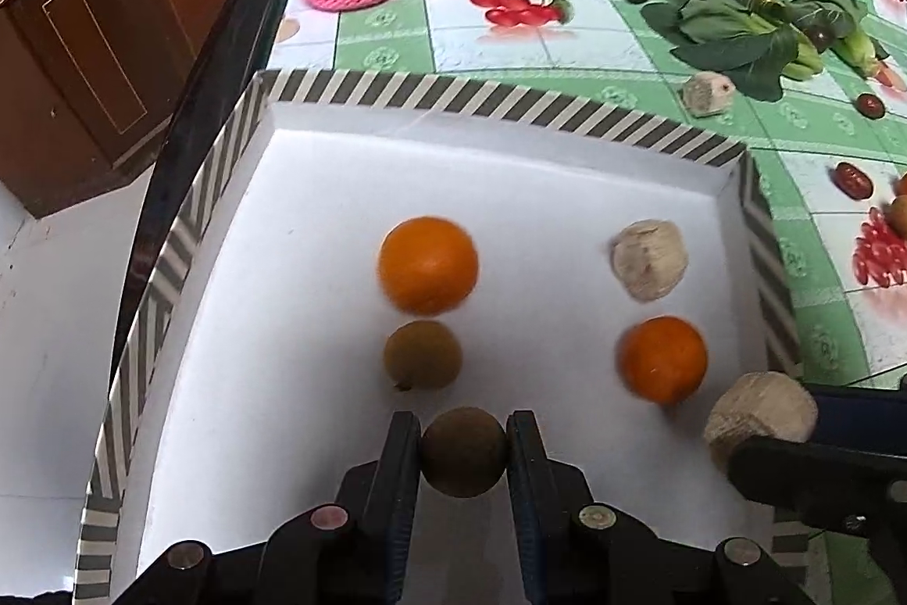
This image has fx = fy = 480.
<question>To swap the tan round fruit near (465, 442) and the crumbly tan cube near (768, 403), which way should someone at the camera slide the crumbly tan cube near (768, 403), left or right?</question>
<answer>left</answer>
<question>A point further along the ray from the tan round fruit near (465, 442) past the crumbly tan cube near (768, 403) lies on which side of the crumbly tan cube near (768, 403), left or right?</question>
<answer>right</answer>
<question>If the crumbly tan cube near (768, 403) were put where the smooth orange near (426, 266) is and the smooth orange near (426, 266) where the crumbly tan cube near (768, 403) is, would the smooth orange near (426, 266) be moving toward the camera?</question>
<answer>yes</answer>
